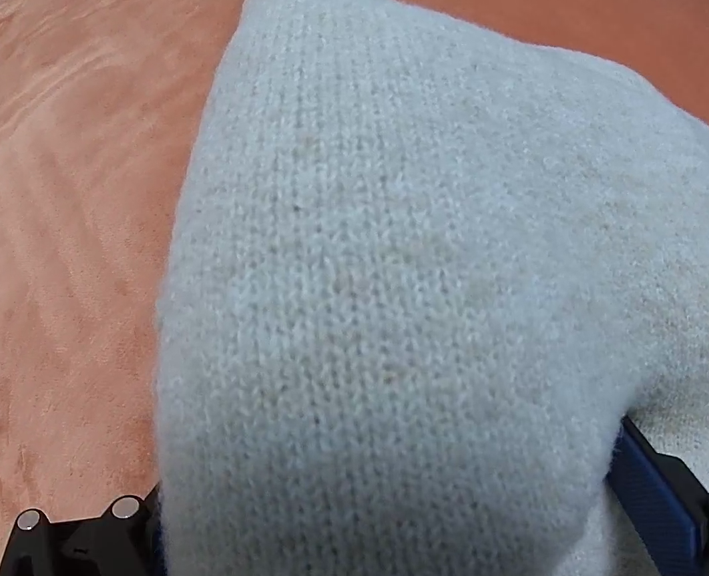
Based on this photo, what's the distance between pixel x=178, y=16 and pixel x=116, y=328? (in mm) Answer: approx 193 mm
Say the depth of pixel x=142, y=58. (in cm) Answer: Roughly 17.5 cm.
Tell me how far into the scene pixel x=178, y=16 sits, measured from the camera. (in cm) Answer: Depth: 19.4 cm.
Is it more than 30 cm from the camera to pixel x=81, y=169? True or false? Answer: false
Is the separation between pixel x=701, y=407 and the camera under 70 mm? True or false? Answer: false
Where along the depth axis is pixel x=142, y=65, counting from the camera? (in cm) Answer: Around 17.3 cm.
